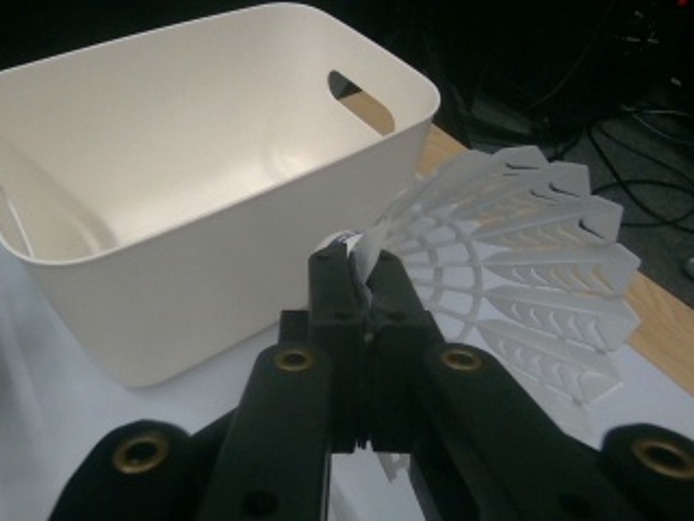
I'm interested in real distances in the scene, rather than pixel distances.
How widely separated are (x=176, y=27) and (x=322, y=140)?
0.147 m

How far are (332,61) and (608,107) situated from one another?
1.678m

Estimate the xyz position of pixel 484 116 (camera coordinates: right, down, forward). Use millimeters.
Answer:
(457, -483, 1623)

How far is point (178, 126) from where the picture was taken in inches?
14.62

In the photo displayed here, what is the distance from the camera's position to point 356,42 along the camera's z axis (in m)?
0.335

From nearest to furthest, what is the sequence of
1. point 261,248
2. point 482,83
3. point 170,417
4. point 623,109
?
point 261,248 → point 170,417 → point 482,83 → point 623,109

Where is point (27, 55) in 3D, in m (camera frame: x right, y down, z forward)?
(-0.739, -0.475, 1.018)

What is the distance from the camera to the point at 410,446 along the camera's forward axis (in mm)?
80

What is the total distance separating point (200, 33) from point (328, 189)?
17.7cm

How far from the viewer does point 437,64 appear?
1480 mm

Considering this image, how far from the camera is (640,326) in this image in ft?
1.330

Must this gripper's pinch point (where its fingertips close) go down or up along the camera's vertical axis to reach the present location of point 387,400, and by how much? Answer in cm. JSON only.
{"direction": "down", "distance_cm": 1.7}

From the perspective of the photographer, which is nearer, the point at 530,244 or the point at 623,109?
the point at 530,244

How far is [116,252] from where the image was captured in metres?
0.192

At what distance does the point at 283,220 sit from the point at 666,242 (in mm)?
1471

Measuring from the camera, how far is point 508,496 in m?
0.051

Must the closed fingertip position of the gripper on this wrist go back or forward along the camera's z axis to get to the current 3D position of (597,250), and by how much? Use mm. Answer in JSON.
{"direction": "forward", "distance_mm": 31}

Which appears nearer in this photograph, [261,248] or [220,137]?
[261,248]

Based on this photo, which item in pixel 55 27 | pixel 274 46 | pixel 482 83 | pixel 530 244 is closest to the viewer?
pixel 530 244

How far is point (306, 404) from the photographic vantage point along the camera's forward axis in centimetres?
6.3

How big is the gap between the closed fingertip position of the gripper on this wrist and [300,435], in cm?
5.8

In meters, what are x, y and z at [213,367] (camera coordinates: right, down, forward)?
(-0.093, 0.074, 0.320)

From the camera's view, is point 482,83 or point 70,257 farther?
point 482,83

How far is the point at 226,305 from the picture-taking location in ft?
0.914

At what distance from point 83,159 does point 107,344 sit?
0.541 ft

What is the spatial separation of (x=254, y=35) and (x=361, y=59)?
0.091m

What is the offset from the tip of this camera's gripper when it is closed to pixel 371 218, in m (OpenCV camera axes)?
(0.018, -0.034, 0.201)
